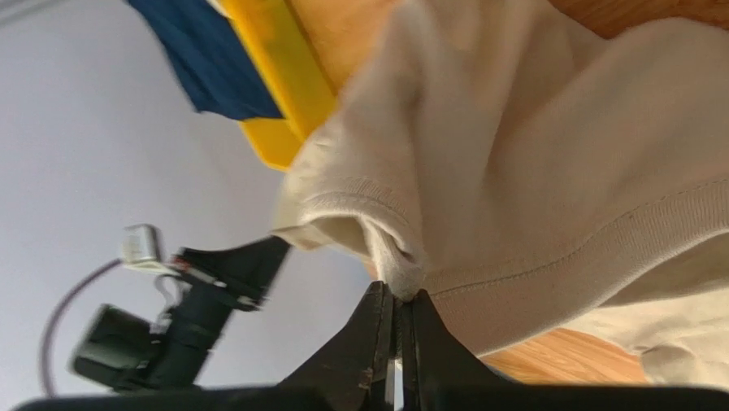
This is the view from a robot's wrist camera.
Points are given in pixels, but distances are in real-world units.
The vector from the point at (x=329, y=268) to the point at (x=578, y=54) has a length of 0.770 meters.
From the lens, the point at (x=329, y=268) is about 0.968 meters away.
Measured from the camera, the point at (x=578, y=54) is 0.238 meters away.
